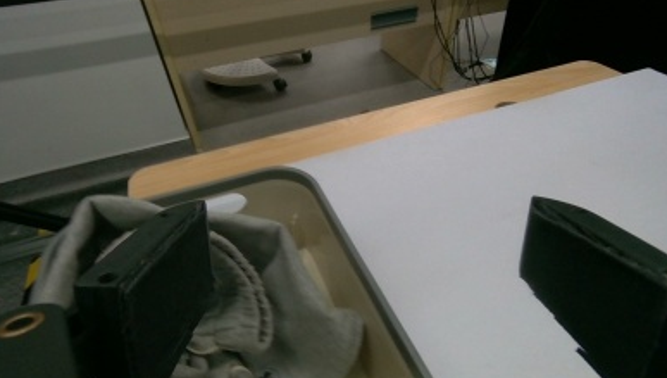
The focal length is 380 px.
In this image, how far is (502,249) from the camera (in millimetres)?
350

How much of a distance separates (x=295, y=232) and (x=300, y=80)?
1.75 m

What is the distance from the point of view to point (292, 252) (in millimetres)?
240

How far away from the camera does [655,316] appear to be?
0.06 metres

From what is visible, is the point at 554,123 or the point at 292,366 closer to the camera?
the point at 292,366

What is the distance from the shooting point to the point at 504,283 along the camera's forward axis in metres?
0.32

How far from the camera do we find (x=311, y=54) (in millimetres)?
2137

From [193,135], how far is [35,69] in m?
0.52

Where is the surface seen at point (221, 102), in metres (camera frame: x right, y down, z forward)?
(-0.546, -0.420, 1.820)

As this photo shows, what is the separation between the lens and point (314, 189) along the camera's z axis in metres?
0.29

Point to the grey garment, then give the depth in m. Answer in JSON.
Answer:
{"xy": [273, 306], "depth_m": 0.246}

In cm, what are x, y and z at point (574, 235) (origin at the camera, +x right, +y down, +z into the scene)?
(4.9, 0.9, 7.6)

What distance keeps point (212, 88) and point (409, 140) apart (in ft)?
5.52

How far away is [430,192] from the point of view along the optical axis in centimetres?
41.2

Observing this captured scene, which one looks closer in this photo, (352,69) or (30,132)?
(30,132)

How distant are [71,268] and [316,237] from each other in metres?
0.17

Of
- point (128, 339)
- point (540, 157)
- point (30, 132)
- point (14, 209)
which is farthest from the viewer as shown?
point (30, 132)

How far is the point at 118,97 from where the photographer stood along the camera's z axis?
1.28 m
